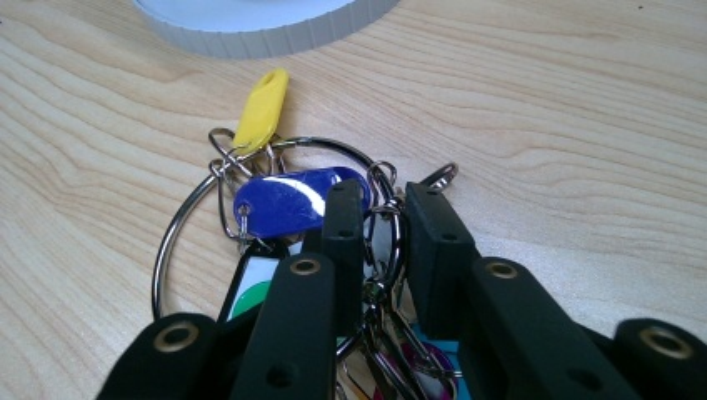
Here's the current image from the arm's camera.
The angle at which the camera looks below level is 63°.
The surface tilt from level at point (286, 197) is 14°.
